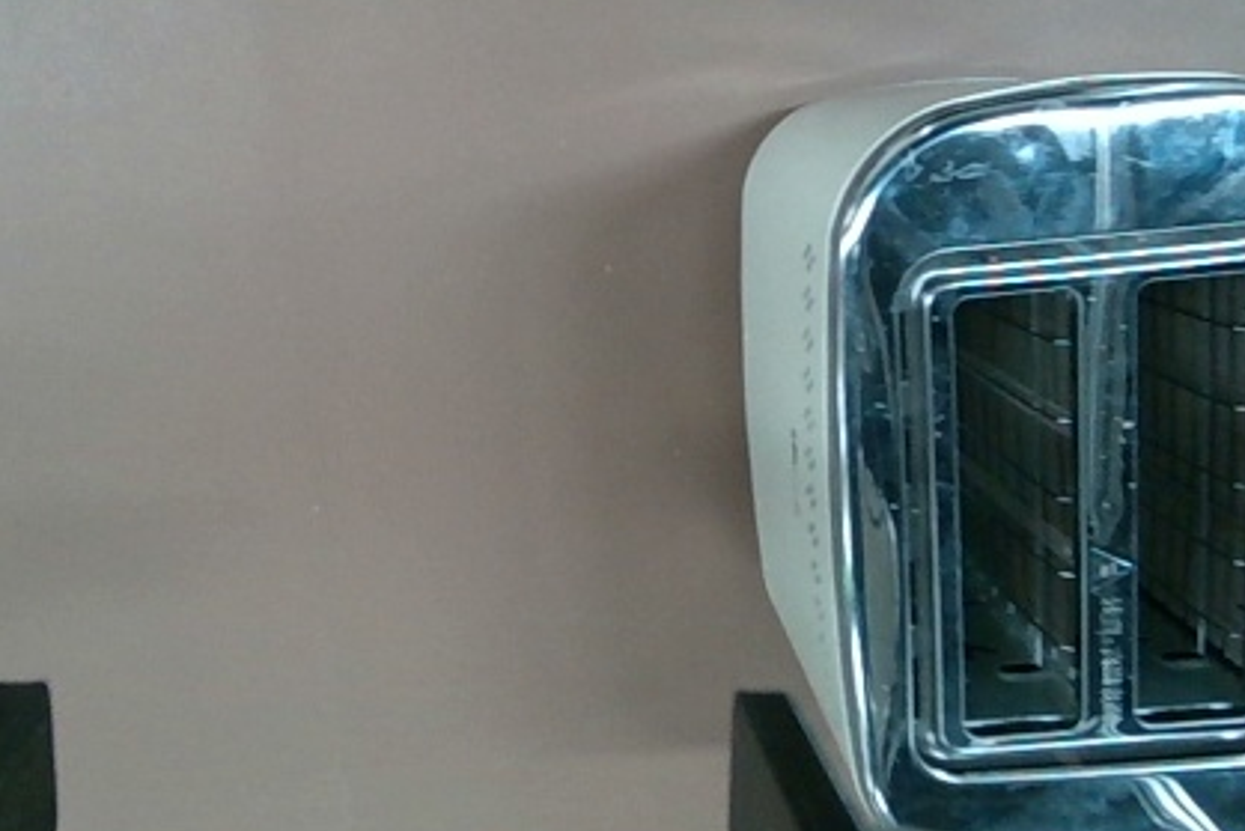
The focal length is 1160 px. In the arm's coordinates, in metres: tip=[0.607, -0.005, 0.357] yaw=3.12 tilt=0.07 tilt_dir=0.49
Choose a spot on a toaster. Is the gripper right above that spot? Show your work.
Toaster: at (1067, 504)
Spot straight below the gripper: (495, 309)
Offset right in the picture ≈ 0.181 m
Offset up in the picture ≈ -0.034 m
Picture right, in the arm's axes = (cos(yaw), sin(yaw)) = (cos(3.12), sin(3.12)) = (-1.000, 0.022)
Picture up, in the arm's axes = (-sin(yaw), cos(yaw)) = (-0.022, -1.000)
Move = offset right × picture right + offset up × picture up = 0.181 × (-1.000, 0.022) + (-0.034) × (-0.022, -1.000) = (-0.180, 0.038) m
Goal = tip + move = (0.607, -0.005) + (-0.180, 0.038) = (0.427, 0.033) m
Length of the move = √((-0.180)² + 0.038²) = 0.184 m
Lined up (within 0.02 m)? 0.184 ≥ 0.02, so no
